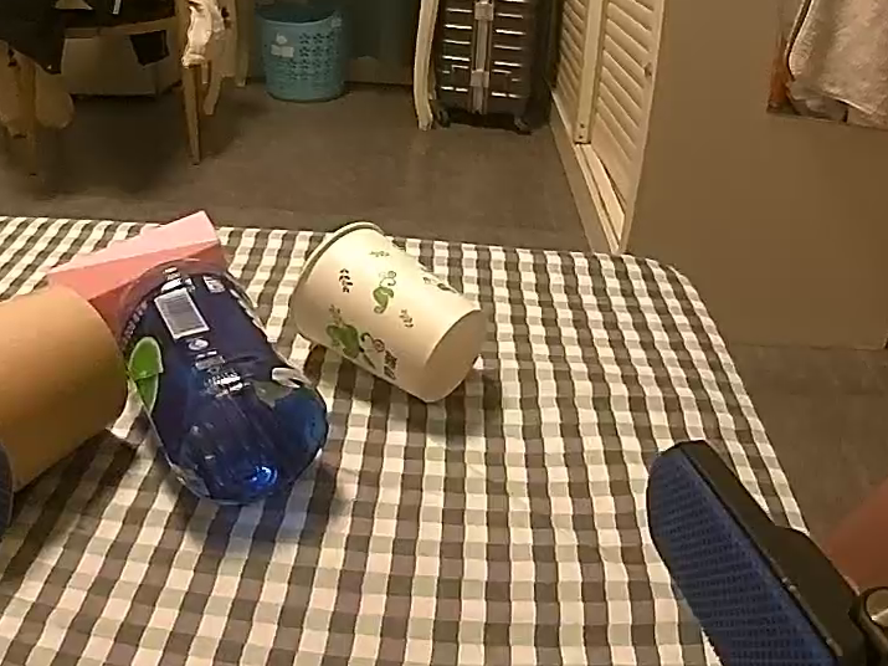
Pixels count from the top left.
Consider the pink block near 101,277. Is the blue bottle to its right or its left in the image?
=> Right.
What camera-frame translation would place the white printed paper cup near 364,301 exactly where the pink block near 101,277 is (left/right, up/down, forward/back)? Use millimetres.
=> 135 mm to the left, 9 mm up, 23 mm forward.
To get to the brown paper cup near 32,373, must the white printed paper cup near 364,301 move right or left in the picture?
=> Left.
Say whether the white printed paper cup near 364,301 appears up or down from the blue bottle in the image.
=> Up.
